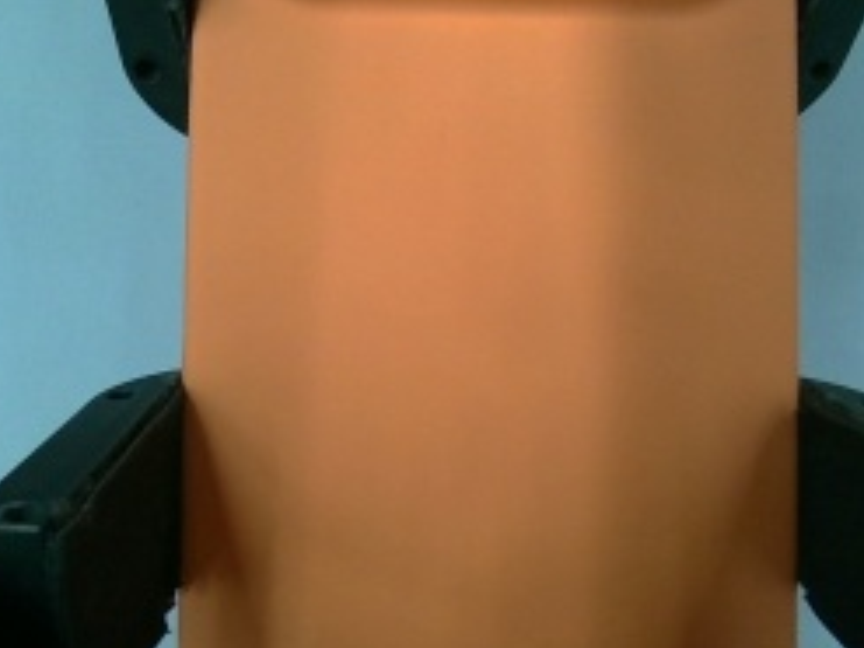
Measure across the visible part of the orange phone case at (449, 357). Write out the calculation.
Real size ≈ 6.5 cm
Edges: (187, 357), (795, 357)
Size in the image = 795 - 187 = 608 px
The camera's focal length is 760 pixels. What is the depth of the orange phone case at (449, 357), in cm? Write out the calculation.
Depth = focal length × real size / size in the image = 760 × 6.5 / 608 = 8.1 cm
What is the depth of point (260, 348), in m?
0.079
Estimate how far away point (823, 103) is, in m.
0.172
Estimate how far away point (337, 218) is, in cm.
7.9
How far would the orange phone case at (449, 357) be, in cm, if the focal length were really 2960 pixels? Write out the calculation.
Depth = focal length × real size / size in the image = 2960 × 6.5 / 608 = 31.6 cm
